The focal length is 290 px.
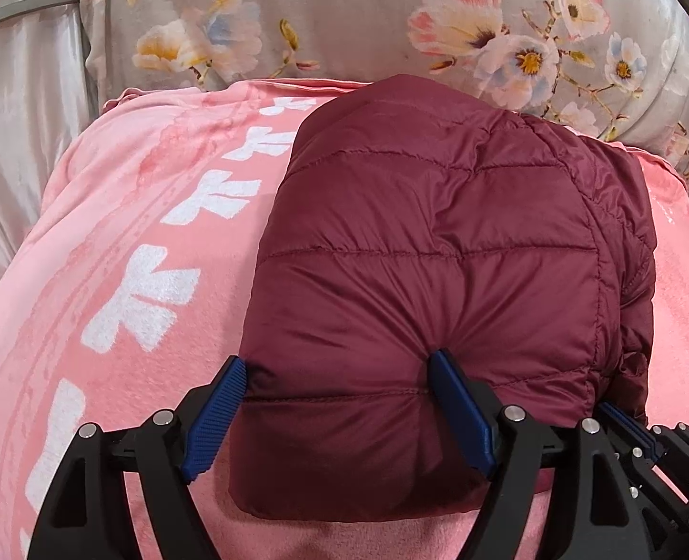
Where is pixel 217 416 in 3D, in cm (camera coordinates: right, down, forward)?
(-4.0, 4.4, 8.0)

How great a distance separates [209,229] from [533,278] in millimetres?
262

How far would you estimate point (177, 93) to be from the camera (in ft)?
1.31

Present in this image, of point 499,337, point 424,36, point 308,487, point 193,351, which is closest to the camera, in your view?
point 308,487

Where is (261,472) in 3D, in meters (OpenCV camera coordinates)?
(-0.032, 0.075, 0.092)

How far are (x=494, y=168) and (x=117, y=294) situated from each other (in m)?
0.31

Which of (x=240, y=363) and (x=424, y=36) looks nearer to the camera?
(x=240, y=363)

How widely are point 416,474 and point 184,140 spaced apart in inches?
17.95

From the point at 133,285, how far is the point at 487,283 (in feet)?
0.86

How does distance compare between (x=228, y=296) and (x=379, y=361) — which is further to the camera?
(x=228, y=296)

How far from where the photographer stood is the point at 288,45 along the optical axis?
15.87 inches

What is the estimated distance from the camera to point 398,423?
9.4 cm

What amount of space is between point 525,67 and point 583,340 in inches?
23.69

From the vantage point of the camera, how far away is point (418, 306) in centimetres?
11.6

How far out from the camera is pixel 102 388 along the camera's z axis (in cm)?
14.8

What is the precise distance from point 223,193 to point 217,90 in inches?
14.43

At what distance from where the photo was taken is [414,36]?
14.60 inches

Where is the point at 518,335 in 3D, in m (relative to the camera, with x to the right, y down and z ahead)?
(0.074, 0.024, 0.107)

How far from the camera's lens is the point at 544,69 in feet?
1.25

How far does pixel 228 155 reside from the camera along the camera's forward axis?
354 millimetres

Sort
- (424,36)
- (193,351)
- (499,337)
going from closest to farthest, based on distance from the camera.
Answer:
(499,337)
(193,351)
(424,36)

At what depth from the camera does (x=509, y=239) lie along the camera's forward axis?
125 millimetres

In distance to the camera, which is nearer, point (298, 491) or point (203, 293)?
point (298, 491)
